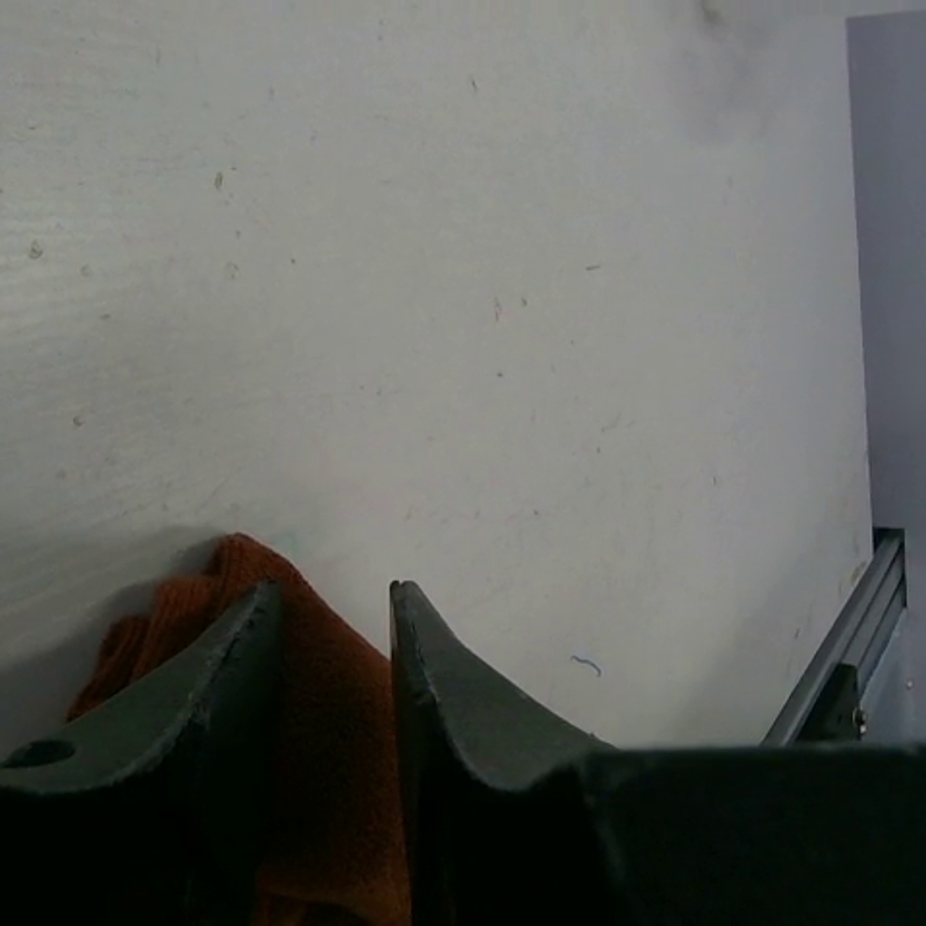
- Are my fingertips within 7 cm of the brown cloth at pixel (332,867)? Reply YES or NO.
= YES
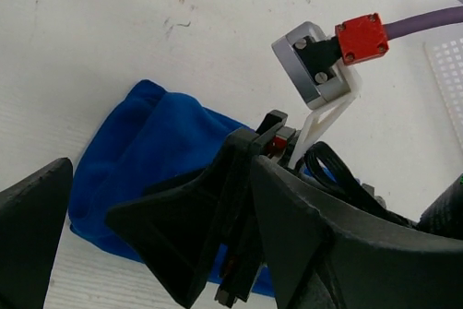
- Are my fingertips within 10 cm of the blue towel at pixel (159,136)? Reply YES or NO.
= NO
